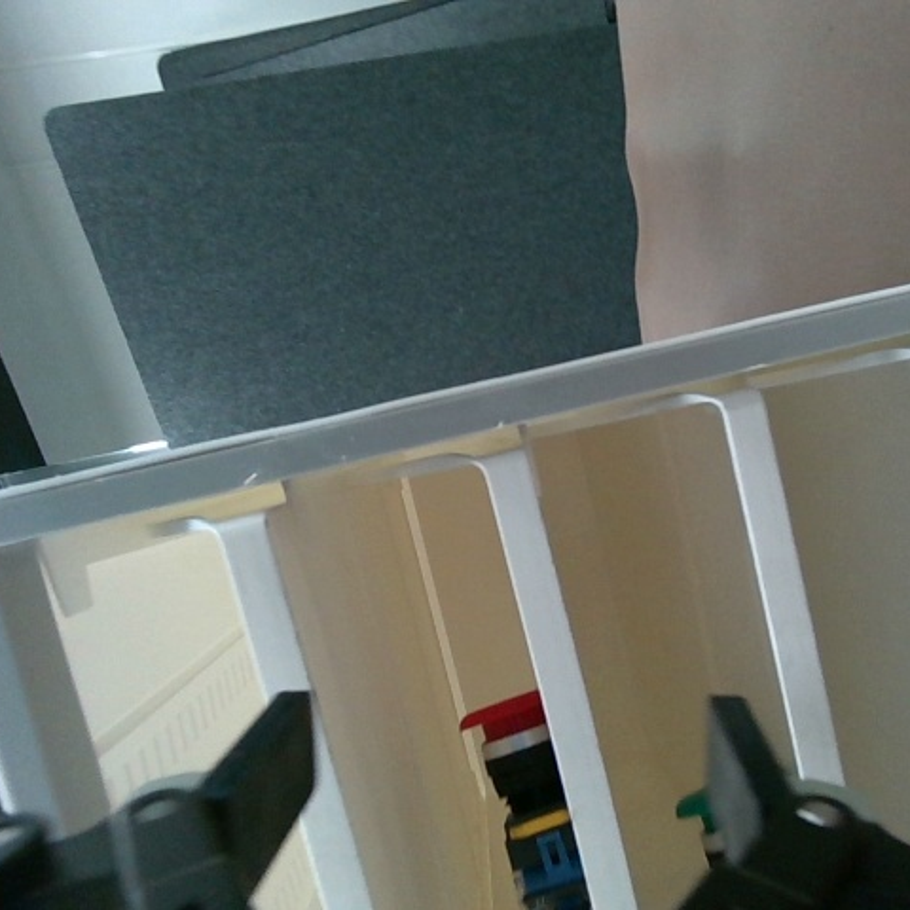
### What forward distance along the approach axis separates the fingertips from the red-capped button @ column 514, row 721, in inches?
~3.6 inches

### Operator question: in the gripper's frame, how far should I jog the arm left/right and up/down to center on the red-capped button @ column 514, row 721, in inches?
left by 0.2 inches; down by 1.5 inches

